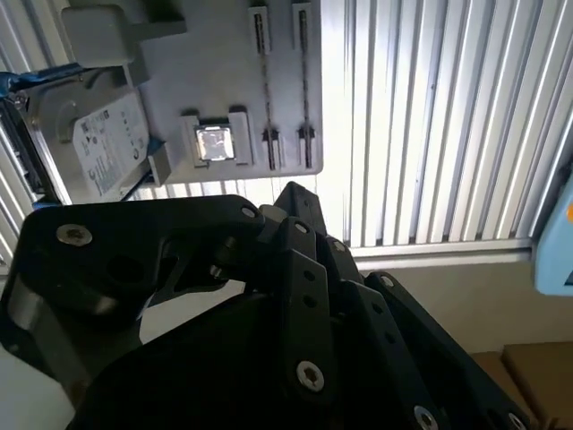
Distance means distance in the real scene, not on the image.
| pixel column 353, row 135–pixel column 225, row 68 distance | 13.9 centimetres |
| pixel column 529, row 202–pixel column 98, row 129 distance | 43.7 centimetres |
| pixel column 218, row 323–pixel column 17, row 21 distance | 37.3 centimetres |
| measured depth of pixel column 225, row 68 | 31.8 centimetres |
